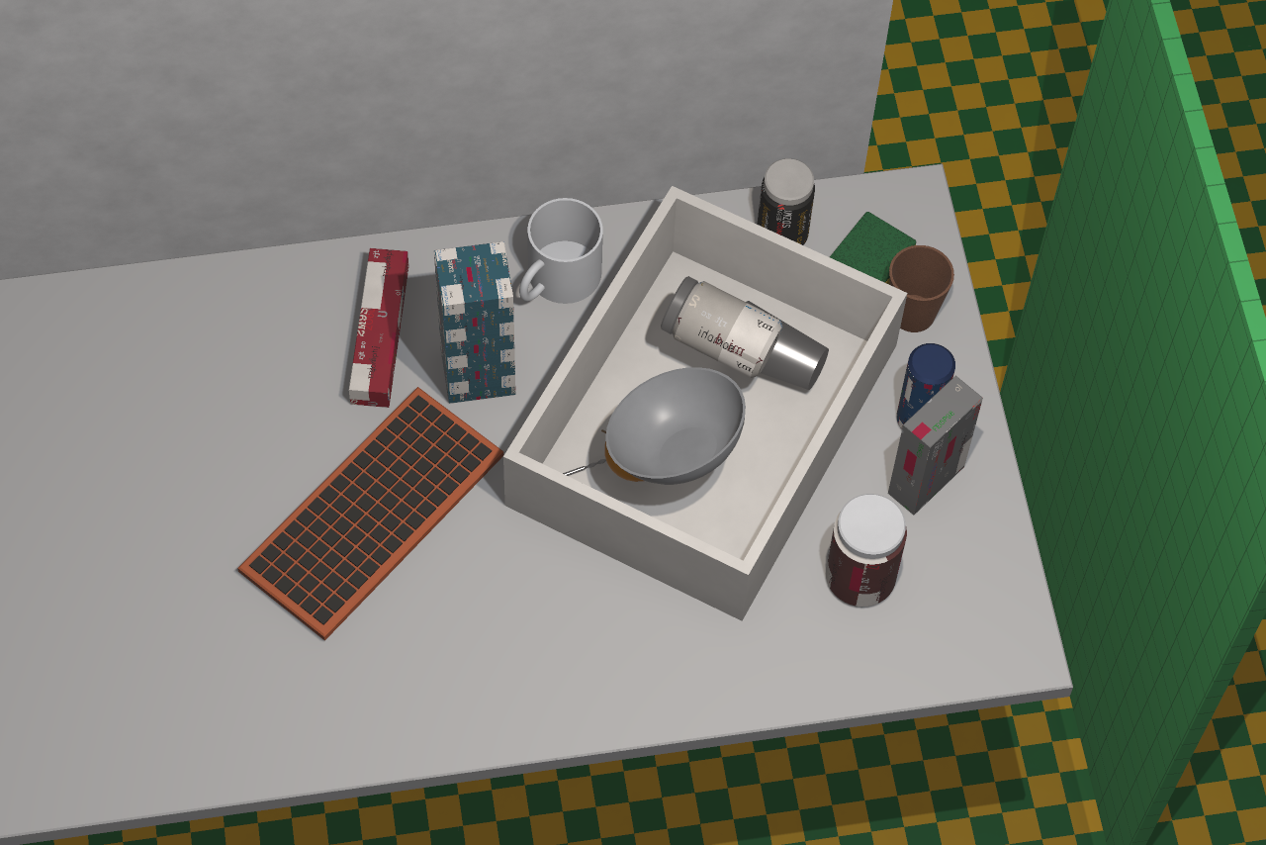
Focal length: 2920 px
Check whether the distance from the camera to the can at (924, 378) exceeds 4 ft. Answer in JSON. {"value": true}
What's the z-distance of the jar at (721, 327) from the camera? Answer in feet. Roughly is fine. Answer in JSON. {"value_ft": 11}
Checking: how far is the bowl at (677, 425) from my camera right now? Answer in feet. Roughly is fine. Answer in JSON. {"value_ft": 11}
